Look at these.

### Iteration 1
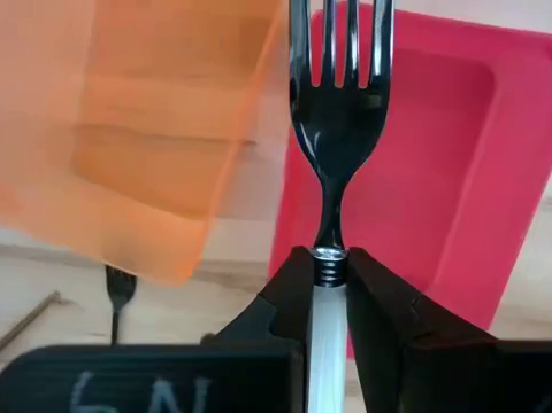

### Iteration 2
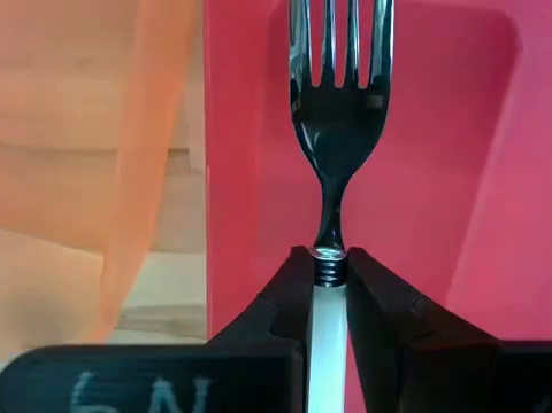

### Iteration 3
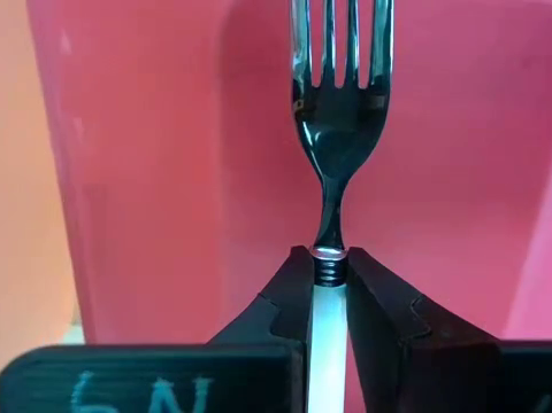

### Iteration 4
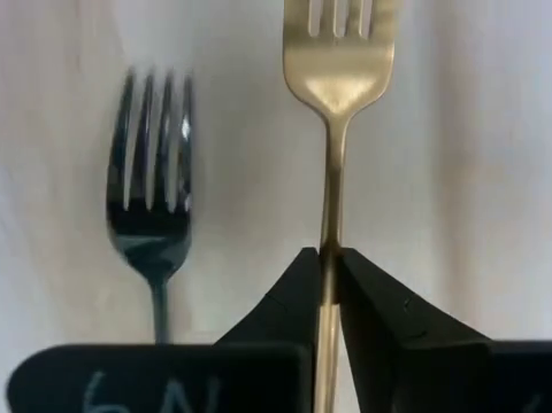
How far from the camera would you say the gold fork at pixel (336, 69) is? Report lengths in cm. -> 8.8 cm
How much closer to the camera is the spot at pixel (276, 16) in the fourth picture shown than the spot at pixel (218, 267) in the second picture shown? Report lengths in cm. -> 9.9 cm
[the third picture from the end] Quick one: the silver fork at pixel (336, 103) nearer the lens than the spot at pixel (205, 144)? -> yep
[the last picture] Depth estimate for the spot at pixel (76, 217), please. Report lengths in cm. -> 12.6 cm
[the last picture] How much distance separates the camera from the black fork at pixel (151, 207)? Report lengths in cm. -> 11.1 cm
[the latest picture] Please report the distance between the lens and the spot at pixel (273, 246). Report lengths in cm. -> 12.6 cm
